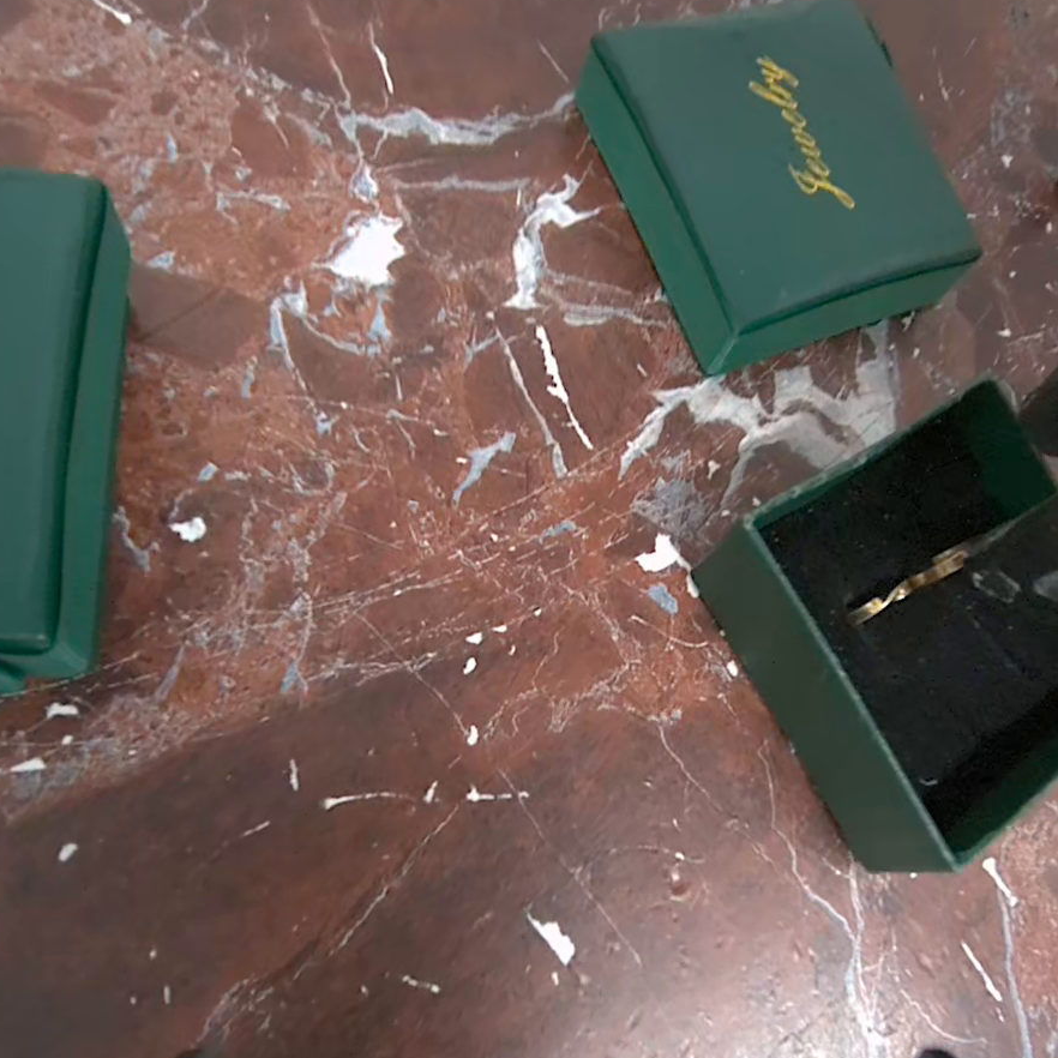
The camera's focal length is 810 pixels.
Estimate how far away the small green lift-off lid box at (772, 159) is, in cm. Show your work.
True span ≈ 8.5 cm
Edges: (706, 18), (851, 327)
Span in the image = √((851 - 706)² + (327 - 18)²) = 341 px
Depth = focal length × true span / span in the image = 810 × 8.5 / 341 = 20.2 cm
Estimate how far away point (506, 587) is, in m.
0.188
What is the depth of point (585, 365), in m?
0.207
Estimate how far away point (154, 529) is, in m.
0.172
